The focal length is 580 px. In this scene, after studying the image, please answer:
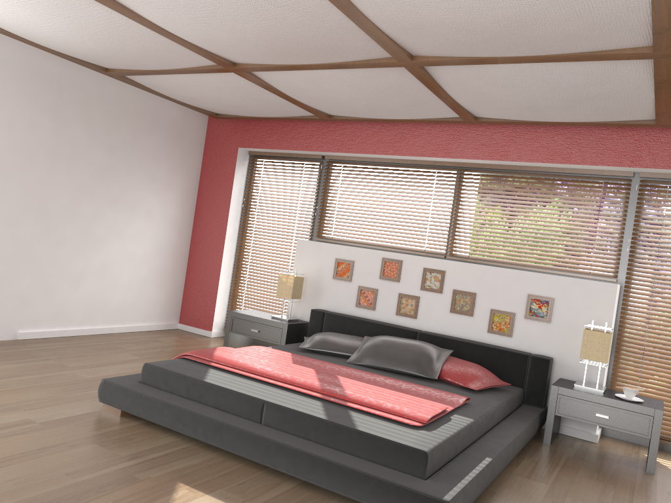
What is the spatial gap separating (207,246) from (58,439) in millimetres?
3684

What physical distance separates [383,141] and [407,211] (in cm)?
70

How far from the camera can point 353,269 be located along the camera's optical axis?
5.46 meters

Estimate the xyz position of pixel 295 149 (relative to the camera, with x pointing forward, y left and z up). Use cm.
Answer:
(599, 41, 105)

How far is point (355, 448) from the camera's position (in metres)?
2.79

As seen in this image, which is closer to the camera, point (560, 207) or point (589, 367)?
point (589, 367)

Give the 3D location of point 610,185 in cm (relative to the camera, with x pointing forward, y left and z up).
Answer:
(474, -224, 54)

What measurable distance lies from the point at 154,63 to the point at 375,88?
1.69 meters

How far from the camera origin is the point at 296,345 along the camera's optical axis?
487 centimetres

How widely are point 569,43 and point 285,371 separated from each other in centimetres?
243

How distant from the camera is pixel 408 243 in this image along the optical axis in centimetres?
551

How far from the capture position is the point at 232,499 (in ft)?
8.41

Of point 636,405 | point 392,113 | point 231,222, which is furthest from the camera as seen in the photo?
point 231,222

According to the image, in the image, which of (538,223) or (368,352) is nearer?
(368,352)

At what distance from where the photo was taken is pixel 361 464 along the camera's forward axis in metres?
2.69

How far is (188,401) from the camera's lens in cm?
327

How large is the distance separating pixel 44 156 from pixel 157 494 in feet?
11.6

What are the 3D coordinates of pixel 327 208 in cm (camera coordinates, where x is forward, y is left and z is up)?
(603, 8, 45)

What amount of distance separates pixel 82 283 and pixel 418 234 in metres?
3.19

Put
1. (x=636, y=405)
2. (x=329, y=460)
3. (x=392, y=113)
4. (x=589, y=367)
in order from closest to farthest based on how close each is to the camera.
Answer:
(x=329, y=460), (x=636, y=405), (x=589, y=367), (x=392, y=113)

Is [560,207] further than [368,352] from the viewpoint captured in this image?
Yes

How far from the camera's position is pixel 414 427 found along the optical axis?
298 cm

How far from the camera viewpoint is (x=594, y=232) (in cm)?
477
